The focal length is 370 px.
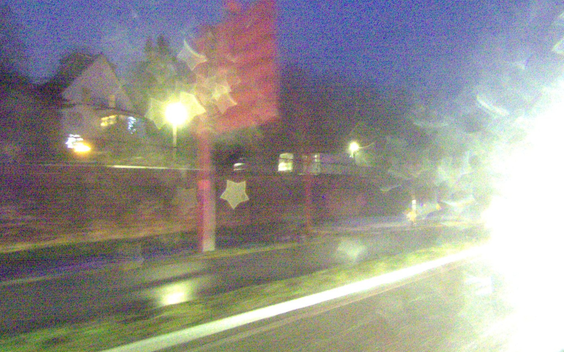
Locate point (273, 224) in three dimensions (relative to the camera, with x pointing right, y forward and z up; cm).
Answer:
(-50, 1975, -249)

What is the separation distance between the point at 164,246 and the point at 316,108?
648 cm

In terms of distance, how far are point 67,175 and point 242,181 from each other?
31.7 feet

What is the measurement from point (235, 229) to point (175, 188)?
3388 millimetres

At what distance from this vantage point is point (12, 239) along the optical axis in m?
10.1

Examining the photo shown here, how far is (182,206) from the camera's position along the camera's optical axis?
16.1m

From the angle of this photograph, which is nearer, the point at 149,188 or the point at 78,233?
the point at 78,233

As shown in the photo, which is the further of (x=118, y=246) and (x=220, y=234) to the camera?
(x=220, y=234)

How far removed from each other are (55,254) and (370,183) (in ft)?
107

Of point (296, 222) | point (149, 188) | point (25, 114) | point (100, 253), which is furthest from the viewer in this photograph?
point (25, 114)

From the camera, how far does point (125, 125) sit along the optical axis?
3159 centimetres

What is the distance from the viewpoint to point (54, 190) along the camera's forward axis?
37.1 ft

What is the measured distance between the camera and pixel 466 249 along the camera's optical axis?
380 inches

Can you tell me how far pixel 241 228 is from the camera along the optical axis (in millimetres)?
17713

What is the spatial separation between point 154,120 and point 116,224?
24.6 metres

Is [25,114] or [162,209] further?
[25,114]

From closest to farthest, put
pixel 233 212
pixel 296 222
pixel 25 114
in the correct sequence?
pixel 233 212, pixel 296 222, pixel 25 114

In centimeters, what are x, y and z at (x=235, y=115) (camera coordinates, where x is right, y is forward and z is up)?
(-105, 831, 131)

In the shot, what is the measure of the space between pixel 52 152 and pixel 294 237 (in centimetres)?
2105

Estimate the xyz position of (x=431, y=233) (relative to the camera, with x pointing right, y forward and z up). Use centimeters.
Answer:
(514, 1332, -193)

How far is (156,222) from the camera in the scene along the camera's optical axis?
1471 centimetres

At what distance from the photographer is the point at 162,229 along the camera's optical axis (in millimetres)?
14946

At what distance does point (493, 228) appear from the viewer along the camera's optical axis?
1513cm
